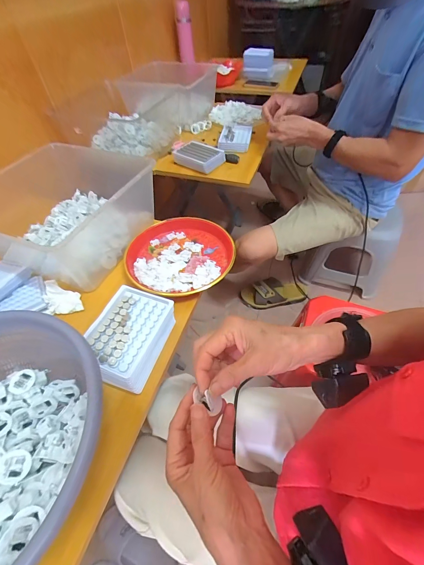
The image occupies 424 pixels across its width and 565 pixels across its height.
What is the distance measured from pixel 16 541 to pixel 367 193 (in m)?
0.961

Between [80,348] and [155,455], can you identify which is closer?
[80,348]

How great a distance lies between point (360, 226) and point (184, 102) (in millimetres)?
699

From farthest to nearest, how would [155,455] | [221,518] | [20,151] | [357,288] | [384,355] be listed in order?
[357,288]
[20,151]
[155,455]
[384,355]
[221,518]

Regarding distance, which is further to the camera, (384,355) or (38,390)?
(38,390)

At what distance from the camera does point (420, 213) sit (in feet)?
4.637

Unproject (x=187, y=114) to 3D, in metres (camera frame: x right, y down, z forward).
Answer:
(-0.085, -0.587, 0.904)

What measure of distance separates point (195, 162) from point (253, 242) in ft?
0.936

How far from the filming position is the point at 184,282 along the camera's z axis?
501 mm

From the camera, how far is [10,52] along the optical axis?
2.041 feet

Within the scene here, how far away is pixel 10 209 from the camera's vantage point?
696mm

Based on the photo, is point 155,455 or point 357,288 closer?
point 155,455

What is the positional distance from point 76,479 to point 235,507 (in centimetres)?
15.9

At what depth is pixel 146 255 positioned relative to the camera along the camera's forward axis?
556mm

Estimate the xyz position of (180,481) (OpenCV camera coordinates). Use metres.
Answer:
(-0.028, 0.176, 0.230)

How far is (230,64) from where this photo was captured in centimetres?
113.1

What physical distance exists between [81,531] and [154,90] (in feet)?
3.477

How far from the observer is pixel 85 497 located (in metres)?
0.347

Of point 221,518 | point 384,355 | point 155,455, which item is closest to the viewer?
point 221,518

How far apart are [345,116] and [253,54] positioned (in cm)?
66.4

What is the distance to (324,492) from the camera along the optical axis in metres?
0.280

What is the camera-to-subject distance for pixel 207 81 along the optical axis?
3.369ft

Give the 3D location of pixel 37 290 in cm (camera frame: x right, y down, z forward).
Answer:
(-33.1, 1.6, 49.3)
